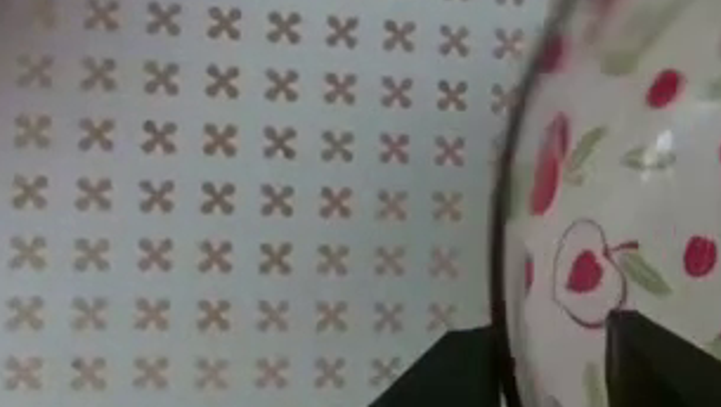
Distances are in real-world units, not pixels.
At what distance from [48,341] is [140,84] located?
5.1 cm

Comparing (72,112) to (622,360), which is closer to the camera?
(622,360)

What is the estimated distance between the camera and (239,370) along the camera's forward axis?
0.155m

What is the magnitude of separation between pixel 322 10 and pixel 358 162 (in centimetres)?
3.1

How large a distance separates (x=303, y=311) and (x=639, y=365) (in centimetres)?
8.2

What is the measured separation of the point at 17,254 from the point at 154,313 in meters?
0.027

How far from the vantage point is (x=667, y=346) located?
0.088 m

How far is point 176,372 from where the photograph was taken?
154 mm

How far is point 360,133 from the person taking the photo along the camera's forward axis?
157mm

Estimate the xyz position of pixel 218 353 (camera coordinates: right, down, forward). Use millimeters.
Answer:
(-27, 29, 155)

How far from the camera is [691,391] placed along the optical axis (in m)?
0.074

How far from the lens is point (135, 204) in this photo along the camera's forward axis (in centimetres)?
15.4

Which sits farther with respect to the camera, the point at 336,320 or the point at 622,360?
the point at 336,320

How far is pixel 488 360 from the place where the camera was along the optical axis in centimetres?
8.7

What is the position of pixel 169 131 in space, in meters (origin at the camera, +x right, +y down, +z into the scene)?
(-0.036, -0.014, 0.156)

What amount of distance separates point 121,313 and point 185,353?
1.4 cm

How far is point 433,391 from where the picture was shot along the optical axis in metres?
0.079

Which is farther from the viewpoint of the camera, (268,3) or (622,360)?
(268,3)

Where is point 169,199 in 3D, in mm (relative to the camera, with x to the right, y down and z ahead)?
(-36, -1, 154)

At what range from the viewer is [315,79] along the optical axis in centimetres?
15.7

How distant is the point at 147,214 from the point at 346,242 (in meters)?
0.038
